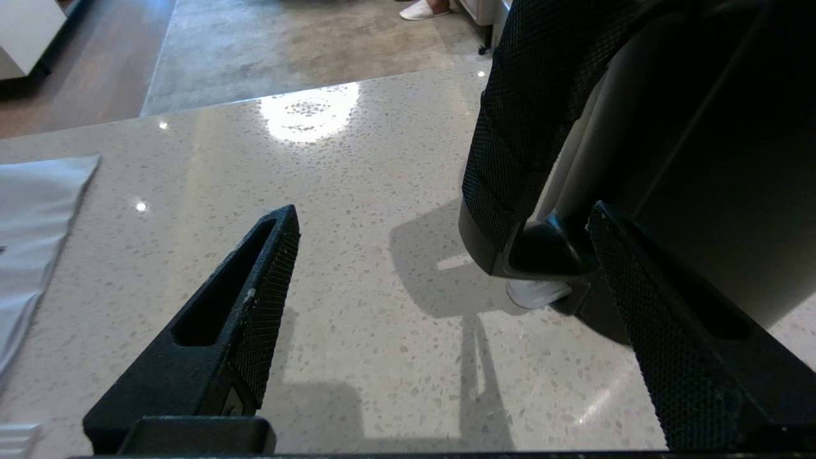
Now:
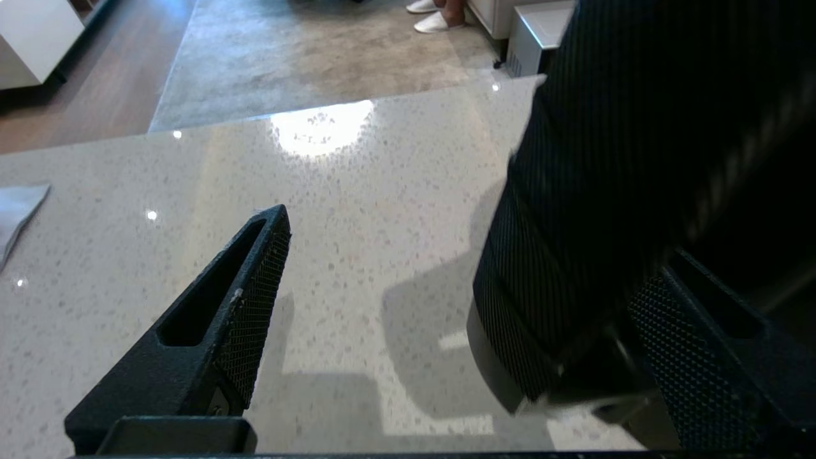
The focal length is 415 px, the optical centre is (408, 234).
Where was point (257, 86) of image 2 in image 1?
[245, 75]
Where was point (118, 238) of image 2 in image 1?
[166, 196]
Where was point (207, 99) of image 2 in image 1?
[196, 88]
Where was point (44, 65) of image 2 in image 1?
[28, 56]
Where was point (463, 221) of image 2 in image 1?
[454, 175]
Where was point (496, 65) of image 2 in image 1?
[481, 51]
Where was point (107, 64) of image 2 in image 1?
[92, 55]
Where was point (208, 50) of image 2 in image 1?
[194, 39]
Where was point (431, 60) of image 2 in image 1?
[418, 47]
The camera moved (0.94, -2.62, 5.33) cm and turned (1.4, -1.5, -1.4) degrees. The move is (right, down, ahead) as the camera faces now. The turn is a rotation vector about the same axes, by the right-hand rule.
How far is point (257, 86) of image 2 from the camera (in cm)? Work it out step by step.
In image 1: (245, 75)
Lens distortion: small
Corrected for the turn = (245, 75) rotated by (-1.4, 1.5, 1.4) degrees = (263, 84)
Shift in x = 263 − 257 = 6 px, too small to triangulate
Depth ≈ 193.2 cm
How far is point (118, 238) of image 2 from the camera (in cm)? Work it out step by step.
In image 1: (166, 196)
Lens distortion: small
Corrected for the turn = (166, 196) rotated by (-1.4, 1.5, 1.4) degrees = (182, 201)
Shift in x = 182 − 118 = 64 px
Pixels from centre = 182 − 408 = -226 px
Depth = (focal length × move right − pixels from centre × move ahead) / shift = (415 × 0.94 − (-226) × 5.33) / 64 = (390.1 − (-1204.58)) / 64 = 1594.68 / 64 = 24.9 cm
